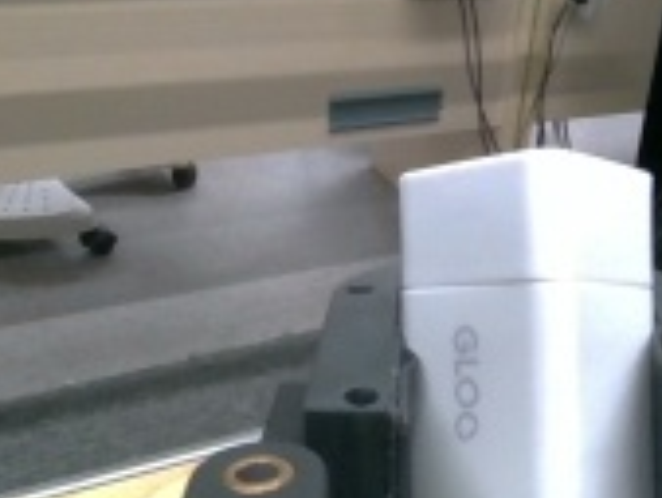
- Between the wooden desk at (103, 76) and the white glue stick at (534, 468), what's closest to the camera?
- I'd say the white glue stick.
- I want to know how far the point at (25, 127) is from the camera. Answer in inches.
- Roughly 50 in from the viewpoint.
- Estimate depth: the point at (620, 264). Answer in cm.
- Roughly 9 cm.
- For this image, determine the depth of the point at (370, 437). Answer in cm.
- 8 cm from the camera.
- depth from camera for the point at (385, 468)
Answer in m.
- About 0.08 m.
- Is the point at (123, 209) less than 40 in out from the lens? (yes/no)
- No
